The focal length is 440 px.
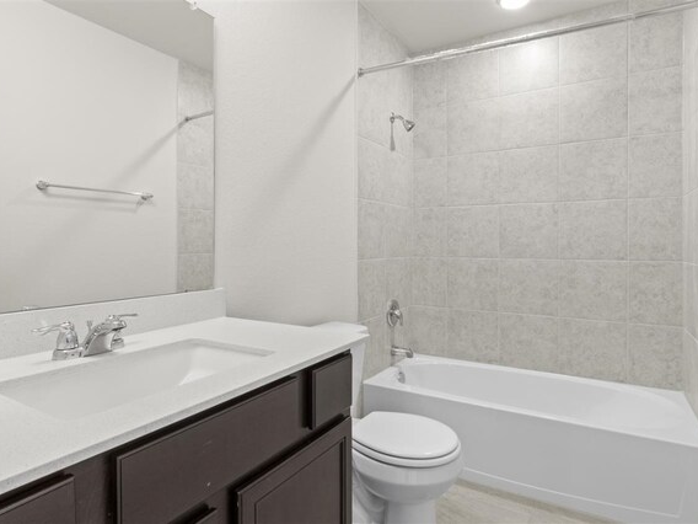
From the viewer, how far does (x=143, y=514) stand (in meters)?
0.66

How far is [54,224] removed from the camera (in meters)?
1.08

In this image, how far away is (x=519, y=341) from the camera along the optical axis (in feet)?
9.05

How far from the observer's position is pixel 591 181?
99.8 inches

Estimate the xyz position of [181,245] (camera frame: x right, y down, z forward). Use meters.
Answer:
(-0.55, -0.05, 1.44)

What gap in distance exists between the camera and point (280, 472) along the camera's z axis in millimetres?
943

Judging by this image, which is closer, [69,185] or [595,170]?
[69,185]

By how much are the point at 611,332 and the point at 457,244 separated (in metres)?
1.01

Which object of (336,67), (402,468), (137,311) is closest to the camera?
(137,311)

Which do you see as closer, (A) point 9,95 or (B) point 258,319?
(A) point 9,95

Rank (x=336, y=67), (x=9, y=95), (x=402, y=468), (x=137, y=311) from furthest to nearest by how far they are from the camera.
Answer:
(x=336, y=67)
(x=402, y=468)
(x=137, y=311)
(x=9, y=95)

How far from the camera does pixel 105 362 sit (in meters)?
1.01

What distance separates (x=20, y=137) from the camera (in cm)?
101

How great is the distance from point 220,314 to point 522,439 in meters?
1.51

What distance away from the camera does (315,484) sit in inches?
41.9

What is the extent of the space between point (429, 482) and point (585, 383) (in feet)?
4.37

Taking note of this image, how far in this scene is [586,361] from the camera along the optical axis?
2.57 metres

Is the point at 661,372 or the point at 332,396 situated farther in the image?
the point at 661,372

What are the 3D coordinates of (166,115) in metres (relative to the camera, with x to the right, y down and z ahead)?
(-0.58, -0.46, 1.38)

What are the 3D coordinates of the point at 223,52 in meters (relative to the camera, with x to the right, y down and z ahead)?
(-0.45, -0.75, 1.57)

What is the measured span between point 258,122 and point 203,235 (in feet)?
1.69

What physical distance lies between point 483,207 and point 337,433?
2074 mm

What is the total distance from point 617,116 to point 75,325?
8.98 ft
